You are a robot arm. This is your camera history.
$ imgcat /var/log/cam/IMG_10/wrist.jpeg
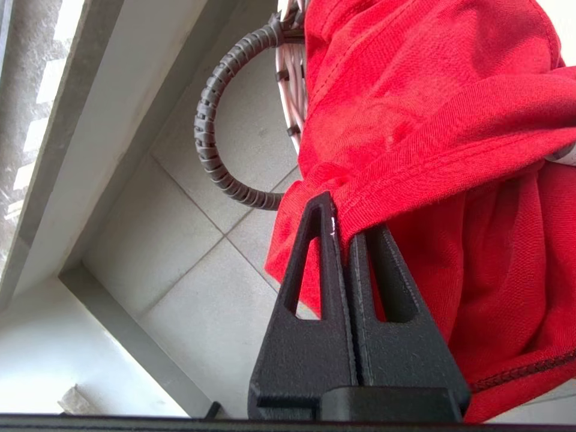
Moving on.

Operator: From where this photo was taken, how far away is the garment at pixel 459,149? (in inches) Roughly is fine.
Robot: 5 inches, roughly.
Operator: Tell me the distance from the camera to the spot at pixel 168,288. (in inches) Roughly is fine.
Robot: Its depth is about 43 inches.
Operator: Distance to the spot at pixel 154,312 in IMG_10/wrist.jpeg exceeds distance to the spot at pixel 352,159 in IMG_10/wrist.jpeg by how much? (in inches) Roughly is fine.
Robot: Just about 42 inches.
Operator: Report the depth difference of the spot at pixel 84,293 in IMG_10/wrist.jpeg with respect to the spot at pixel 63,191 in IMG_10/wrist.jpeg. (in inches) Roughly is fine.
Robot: The spot at pixel 84,293 in IMG_10/wrist.jpeg is 21 inches farther back.
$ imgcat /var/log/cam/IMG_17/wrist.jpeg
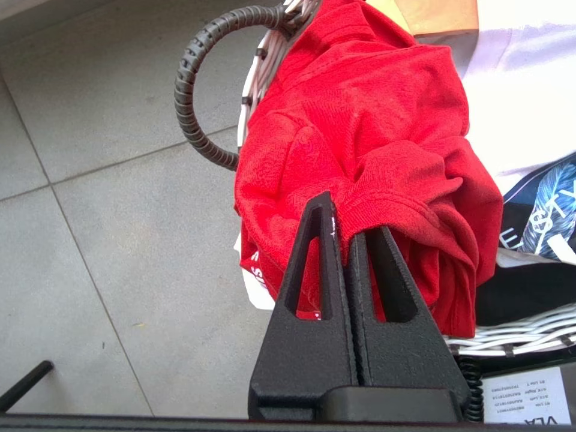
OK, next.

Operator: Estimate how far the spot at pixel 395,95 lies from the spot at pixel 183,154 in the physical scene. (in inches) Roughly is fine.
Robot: Best guess: 21 inches.
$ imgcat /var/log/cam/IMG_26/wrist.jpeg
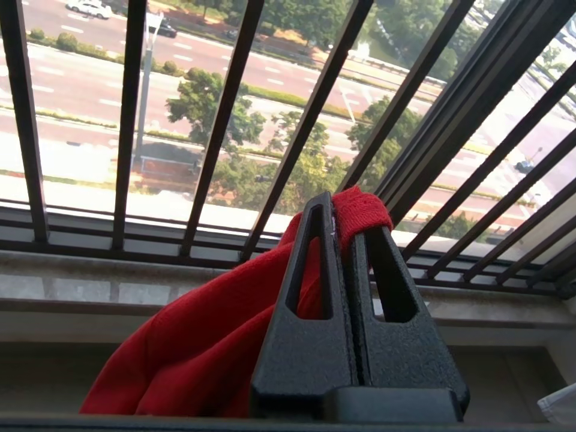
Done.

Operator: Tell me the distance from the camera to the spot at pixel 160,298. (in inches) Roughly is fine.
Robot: 32 inches from the camera.
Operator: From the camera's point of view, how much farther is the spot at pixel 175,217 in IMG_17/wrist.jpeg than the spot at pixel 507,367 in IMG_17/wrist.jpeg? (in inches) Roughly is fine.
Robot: Around 12 inches, I think.
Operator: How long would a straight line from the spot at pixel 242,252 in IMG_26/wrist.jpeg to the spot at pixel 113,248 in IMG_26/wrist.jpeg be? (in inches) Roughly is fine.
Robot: Close to 10 inches.
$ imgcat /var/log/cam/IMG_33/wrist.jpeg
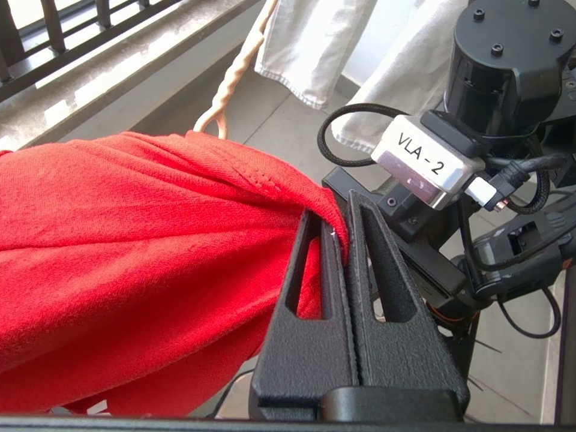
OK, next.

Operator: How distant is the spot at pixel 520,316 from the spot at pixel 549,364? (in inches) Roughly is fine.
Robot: Best guess: 7 inches.
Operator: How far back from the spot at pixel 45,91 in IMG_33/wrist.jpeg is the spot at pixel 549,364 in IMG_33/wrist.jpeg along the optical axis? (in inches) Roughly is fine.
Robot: The spot at pixel 549,364 in IMG_33/wrist.jpeg is 15 inches farther back.
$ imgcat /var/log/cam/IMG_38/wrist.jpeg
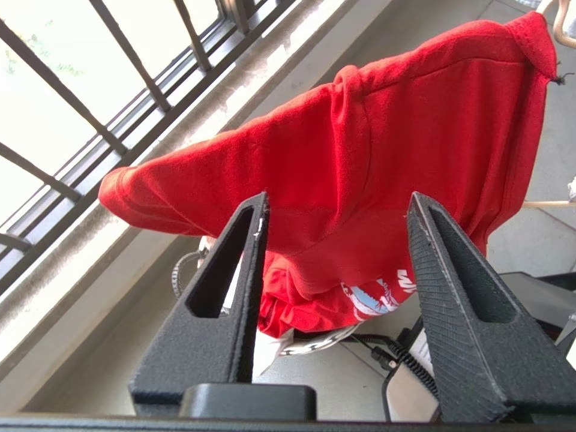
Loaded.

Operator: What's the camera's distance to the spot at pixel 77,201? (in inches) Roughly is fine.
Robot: Roughly 31 inches.
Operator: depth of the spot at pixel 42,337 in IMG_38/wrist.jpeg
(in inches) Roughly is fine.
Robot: That's 32 inches.
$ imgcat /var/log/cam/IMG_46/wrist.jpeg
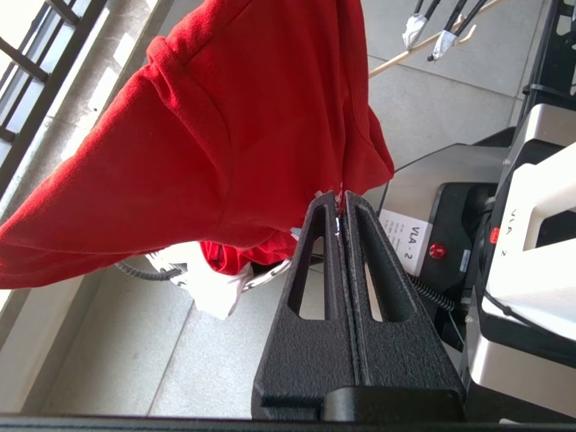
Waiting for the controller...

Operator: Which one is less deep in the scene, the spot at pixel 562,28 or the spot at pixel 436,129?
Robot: The spot at pixel 562,28 is closer.
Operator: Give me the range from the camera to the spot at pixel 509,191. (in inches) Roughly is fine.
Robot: That's 20 inches.
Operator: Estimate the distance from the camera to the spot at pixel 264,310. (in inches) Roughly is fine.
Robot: The camera is 38 inches from the spot at pixel 264,310.
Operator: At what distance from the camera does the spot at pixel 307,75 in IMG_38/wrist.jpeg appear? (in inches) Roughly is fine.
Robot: About 42 inches from the camera.
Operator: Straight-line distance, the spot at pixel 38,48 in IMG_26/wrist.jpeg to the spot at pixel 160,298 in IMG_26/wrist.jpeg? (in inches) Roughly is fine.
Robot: I get 19 inches.
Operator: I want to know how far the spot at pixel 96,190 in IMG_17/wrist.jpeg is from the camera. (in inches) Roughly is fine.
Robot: The spot at pixel 96,190 in IMG_17/wrist.jpeg sits about 30 inches away.
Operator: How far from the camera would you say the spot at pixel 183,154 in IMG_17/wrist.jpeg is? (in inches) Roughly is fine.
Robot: That's 28 inches.
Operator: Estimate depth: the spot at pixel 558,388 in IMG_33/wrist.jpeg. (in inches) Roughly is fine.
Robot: I'd estimate 46 inches.
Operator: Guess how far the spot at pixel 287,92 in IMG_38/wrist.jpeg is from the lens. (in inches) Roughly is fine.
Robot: 41 inches from the camera.
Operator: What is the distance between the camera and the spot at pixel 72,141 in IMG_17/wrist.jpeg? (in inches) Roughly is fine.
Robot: Around 29 inches.
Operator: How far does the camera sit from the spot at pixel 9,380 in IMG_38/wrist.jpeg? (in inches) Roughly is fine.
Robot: I'd say 32 inches.
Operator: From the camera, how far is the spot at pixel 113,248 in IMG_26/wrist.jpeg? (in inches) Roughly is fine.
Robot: Maybe 31 inches.
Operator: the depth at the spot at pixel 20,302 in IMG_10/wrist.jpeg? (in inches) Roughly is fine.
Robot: 45 inches from the camera.
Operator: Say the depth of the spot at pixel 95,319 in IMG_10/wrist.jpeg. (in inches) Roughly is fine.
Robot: The depth is 49 inches.
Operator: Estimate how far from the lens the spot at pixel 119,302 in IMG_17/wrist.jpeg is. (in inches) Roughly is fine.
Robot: The spot at pixel 119,302 in IMG_17/wrist.jpeg sits about 32 inches away.
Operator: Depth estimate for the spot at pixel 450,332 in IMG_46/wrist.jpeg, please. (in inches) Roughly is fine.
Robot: Around 27 inches.
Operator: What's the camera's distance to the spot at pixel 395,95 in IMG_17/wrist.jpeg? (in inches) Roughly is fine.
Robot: About 8 inches from the camera.
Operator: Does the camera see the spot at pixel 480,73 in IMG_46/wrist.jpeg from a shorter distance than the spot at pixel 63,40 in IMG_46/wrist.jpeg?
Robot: No
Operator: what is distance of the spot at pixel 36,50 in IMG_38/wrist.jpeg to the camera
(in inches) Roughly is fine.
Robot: The depth is 24 inches.
